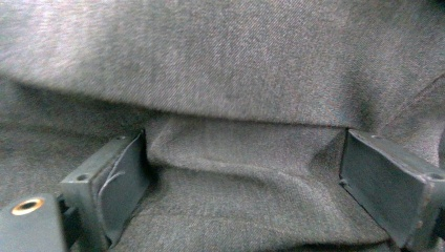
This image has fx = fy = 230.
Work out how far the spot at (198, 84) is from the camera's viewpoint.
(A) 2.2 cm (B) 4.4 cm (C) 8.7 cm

(C) 8.7 cm

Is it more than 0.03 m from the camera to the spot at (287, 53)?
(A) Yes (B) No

(A) Yes

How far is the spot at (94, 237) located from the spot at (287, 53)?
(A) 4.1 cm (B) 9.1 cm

(B) 9.1 cm

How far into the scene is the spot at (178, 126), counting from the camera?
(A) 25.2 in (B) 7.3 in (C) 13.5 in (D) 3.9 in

(D) 3.9 in

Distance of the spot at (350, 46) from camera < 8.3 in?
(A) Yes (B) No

(A) Yes

